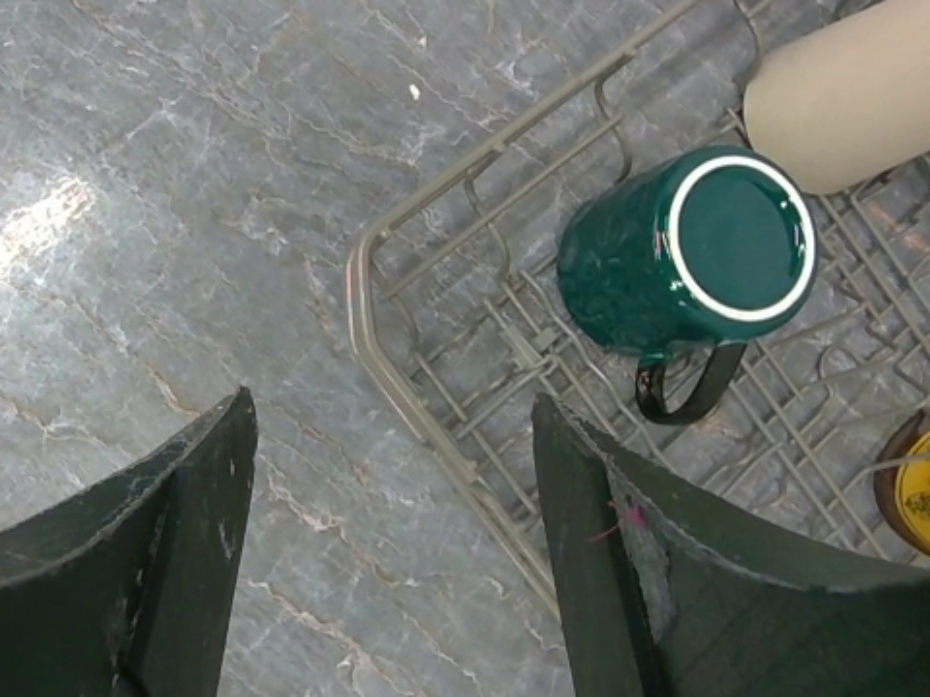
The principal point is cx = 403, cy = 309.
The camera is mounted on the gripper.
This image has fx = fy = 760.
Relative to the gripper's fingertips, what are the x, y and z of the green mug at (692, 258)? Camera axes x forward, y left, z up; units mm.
(153, -118, 41)
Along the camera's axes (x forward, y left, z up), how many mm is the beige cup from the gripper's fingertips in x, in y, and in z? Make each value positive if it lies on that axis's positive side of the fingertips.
(161, -214, 120)
